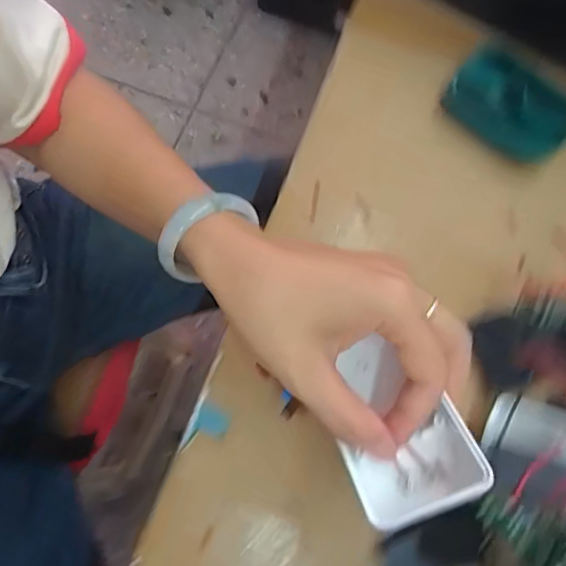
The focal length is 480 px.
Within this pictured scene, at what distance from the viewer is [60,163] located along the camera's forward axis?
31.5 centimetres

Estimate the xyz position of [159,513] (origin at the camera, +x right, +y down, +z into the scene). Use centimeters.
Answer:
(-7.5, 13.5, 28.6)

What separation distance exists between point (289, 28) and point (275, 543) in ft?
4.310

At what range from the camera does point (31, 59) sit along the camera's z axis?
26.0 cm

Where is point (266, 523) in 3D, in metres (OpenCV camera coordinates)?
(-0.012, 0.140, 0.291)

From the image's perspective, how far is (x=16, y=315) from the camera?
14.75 inches

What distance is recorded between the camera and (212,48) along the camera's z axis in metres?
1.266

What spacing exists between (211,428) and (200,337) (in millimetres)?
722

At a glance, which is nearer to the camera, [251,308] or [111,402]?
[251,308]

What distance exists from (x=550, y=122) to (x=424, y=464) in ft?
0.899

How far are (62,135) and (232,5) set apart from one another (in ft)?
3.890

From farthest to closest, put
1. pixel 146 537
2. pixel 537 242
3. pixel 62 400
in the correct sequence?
pixel 62 400, pixel 537 242, pixel 146 537

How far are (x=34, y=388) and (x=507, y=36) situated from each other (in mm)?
500

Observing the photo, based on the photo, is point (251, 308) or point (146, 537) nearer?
point (251, 308)

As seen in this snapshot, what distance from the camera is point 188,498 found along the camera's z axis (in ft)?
0.955

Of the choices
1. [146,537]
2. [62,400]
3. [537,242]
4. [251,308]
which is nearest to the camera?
[251,308]

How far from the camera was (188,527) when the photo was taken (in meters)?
0.287

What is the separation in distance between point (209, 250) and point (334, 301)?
67mm

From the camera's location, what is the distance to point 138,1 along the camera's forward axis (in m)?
1.284

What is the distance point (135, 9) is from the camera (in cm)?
128.6

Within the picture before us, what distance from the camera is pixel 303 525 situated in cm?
29.0

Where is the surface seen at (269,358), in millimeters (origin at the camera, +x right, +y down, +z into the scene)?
(-8, 34, 221)
